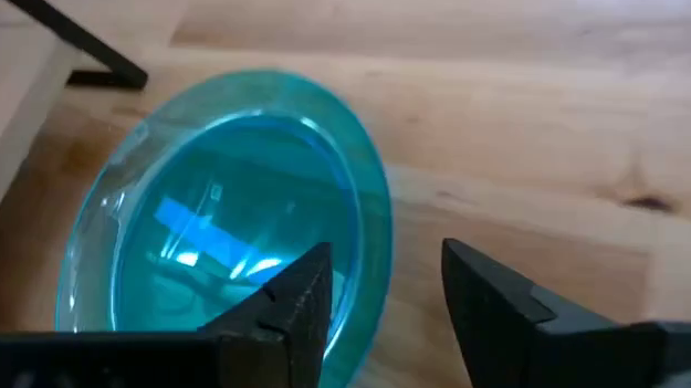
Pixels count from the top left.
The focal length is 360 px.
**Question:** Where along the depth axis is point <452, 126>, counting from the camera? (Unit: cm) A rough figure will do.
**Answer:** 13cm

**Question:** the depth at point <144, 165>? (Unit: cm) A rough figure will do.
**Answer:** 18cm

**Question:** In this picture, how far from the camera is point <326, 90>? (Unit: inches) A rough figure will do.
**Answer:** 6in

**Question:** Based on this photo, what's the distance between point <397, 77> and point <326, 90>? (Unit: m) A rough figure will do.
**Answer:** 0.03m

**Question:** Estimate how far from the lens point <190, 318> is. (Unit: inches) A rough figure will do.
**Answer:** 6in

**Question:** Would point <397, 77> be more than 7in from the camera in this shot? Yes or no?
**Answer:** no

